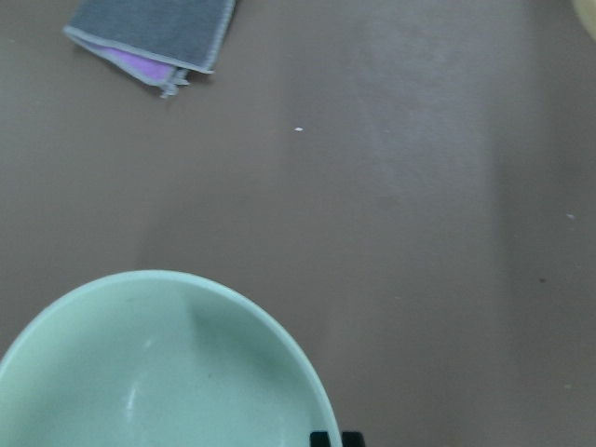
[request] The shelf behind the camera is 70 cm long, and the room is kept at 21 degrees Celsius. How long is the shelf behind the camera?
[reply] 70 cm
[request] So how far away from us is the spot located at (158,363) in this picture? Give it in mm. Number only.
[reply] 212
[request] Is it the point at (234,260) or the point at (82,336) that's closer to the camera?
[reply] point at (82,336)
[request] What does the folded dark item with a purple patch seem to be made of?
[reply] Cloth or fabric
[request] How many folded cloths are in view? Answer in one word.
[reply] One
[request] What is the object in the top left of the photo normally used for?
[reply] It is normally used for wiping or cleaning things.
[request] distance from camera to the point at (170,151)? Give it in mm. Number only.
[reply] 324
